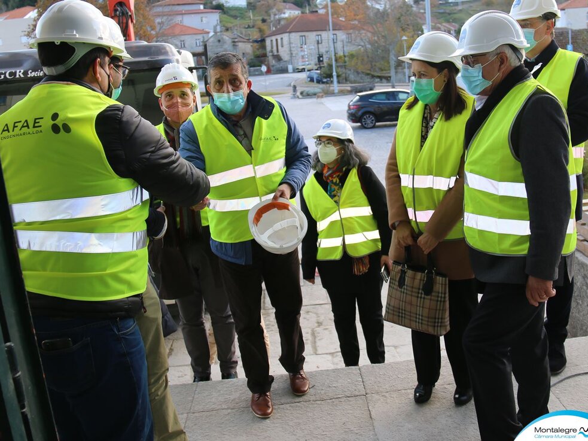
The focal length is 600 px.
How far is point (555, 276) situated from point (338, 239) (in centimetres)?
193

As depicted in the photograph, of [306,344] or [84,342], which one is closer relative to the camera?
[84,342]

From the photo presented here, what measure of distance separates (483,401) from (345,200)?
1.83 m

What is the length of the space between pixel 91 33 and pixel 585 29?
26420 millimetres

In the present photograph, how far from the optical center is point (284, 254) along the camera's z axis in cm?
347

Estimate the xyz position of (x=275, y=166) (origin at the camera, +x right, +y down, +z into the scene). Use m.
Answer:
(-0.11, -0.32, 3.49)

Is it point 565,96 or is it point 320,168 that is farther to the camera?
point 320,168

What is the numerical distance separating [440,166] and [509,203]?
64cm

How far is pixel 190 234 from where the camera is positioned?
416 centimetres

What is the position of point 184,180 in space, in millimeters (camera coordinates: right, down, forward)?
(-438, -160, 2402)

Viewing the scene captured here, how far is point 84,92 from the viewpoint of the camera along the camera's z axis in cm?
221

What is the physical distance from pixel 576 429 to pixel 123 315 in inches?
67.4

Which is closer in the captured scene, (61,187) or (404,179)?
(61,187)

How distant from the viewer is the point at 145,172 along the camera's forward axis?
226 centimetres

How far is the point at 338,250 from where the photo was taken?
13.8 ft

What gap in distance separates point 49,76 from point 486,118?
1824 millimetres

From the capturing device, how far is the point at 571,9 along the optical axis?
1304 inches

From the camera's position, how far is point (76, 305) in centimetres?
223

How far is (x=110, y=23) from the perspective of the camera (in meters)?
2.40

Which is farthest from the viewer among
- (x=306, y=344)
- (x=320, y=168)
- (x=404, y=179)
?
(x=306, y=344)

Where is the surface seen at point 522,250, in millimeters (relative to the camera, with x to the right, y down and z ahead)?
(962, 126, 2519)

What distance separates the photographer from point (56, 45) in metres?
2.27

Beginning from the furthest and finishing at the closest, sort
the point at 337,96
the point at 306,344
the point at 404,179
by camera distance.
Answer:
1. the point at 337,96
2. the point at 306,344
3. the point at 404,179
